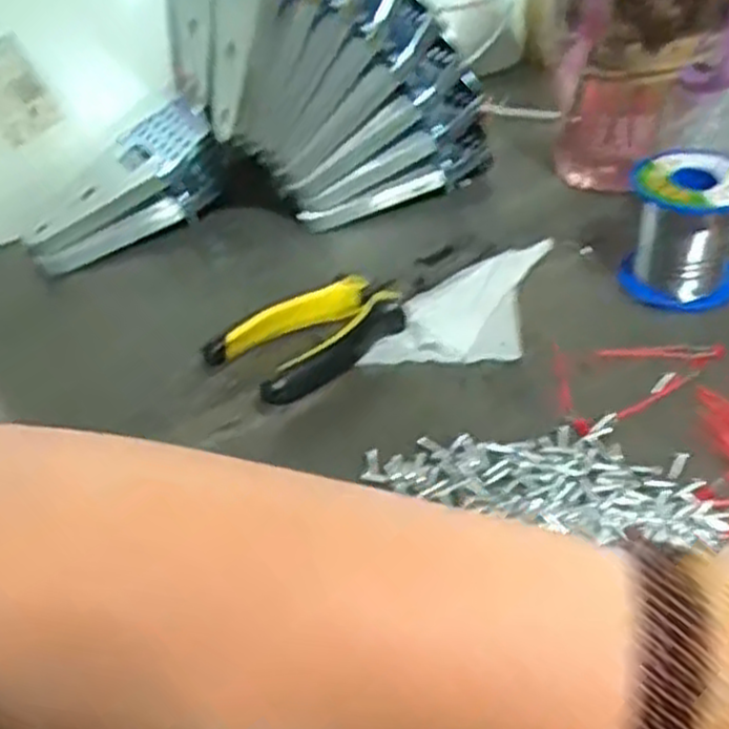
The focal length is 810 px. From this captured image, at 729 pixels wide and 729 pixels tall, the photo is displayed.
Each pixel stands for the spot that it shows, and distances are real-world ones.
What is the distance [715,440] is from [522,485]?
0.300ft

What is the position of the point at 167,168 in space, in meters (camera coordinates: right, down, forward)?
(-0.129, -0.128, 0.546)

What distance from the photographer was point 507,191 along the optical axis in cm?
58.5

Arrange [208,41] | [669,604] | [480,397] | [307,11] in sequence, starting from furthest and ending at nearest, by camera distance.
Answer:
1. [208,41]
2. [307,11]
3. [480,397]
4. [669,604]

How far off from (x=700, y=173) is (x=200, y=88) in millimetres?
322

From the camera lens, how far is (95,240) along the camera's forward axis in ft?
1.74

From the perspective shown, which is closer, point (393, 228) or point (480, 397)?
point (480, 397)

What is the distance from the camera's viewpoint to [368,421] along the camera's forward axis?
0.39m

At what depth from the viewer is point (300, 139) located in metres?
0.53

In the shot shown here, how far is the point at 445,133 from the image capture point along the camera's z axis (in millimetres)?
551

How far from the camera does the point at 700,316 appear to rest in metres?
0.44

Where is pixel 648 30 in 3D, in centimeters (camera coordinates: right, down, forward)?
(18.1, -21.2, 52.5)

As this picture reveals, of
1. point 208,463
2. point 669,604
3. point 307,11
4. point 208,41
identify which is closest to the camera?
point 669,604

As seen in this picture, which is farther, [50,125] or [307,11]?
[50,125]

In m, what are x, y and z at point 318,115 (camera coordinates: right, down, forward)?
(-0.028, -0.156, 0.523)

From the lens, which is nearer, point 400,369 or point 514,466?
point 514,466

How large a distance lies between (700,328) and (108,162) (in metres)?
0.39

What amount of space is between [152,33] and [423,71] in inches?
16.45

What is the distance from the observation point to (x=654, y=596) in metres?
0.20

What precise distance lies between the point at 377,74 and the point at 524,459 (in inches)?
11.10

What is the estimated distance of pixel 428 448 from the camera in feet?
1.23

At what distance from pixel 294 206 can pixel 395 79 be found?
10.2 cm

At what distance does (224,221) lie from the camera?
0.56m
